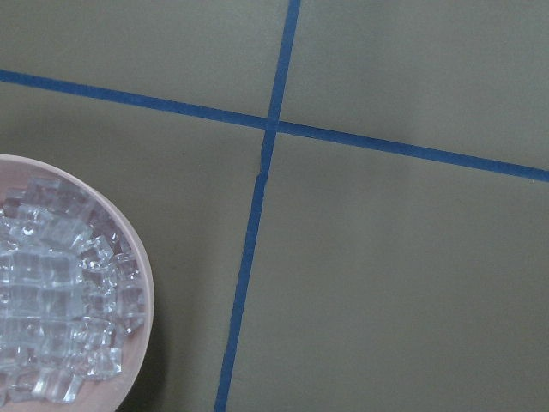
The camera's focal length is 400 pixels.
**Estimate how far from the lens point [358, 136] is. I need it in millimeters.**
354 mm

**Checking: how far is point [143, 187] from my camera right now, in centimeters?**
34.9 cm

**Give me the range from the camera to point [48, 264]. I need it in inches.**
11.4 in

